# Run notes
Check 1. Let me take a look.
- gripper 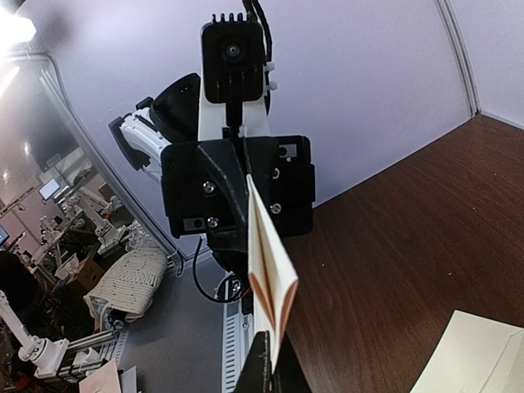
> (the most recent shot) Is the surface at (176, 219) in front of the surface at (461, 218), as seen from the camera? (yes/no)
yes
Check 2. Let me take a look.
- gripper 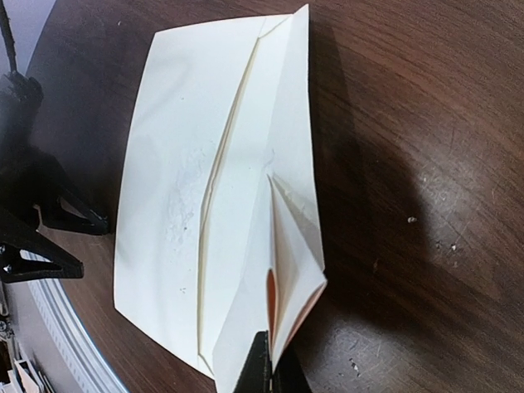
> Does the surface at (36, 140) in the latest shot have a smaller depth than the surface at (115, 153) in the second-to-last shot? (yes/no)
yes
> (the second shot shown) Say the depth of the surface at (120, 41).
about 20.3 centimetres
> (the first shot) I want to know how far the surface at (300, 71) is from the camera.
about 60.9 centimetres
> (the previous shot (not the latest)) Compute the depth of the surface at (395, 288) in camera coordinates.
about 40.0 centimetres
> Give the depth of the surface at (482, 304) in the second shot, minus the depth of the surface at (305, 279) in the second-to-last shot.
-43.9 centimetres
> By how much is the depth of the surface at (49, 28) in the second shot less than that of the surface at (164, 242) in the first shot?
45.7 centimetres
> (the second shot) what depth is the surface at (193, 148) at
about 15.5 centimetres
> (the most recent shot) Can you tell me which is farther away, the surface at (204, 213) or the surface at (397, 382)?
the surface at (204, 213)
